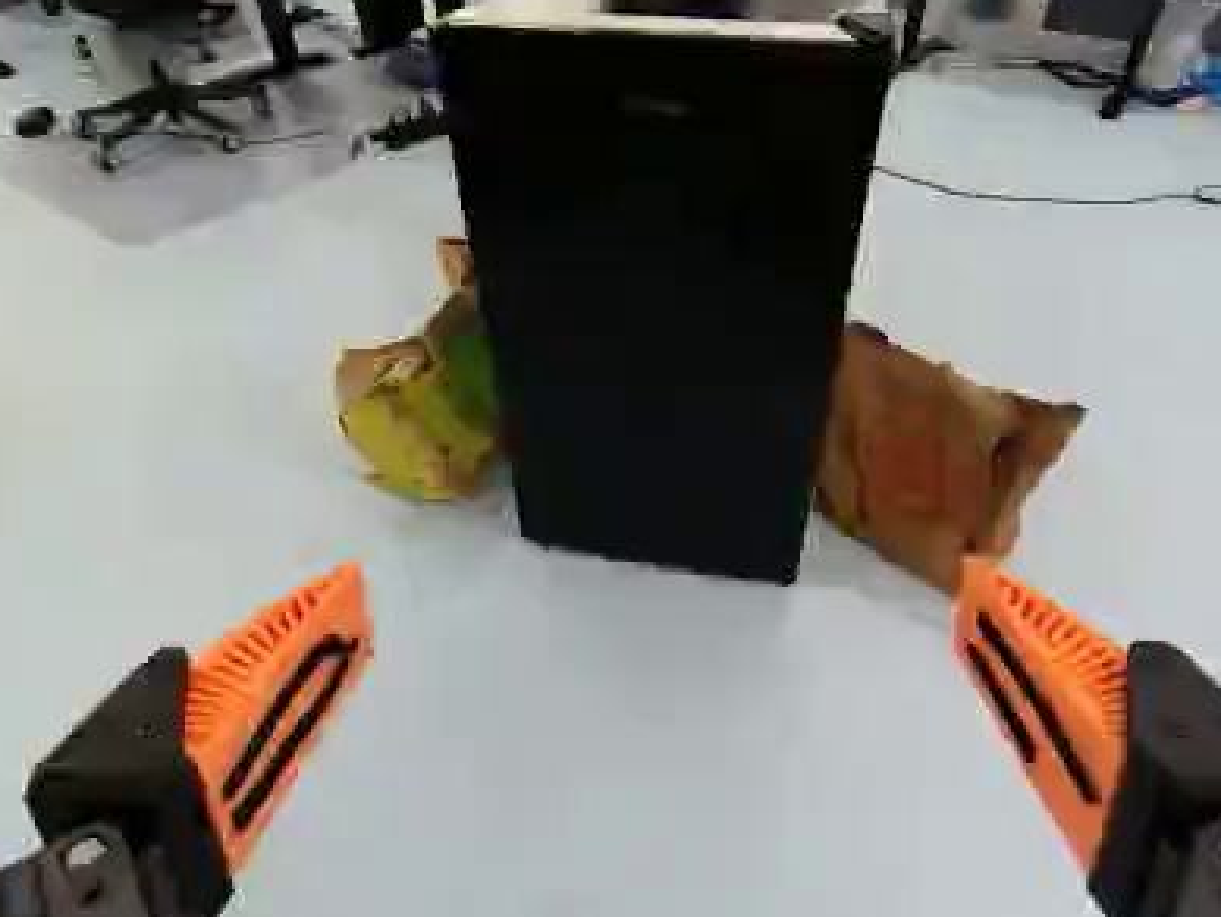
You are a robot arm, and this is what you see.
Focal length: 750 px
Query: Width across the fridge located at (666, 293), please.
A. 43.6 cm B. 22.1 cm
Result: A. 43.6 cm
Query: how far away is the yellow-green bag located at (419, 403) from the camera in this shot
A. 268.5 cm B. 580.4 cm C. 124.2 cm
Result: C. 124.2 cm
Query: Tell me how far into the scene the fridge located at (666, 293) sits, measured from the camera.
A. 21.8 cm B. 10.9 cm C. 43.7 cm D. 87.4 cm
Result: D. 87.4 cm
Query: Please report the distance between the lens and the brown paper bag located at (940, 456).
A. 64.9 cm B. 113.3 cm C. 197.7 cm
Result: B. 113.3 cm
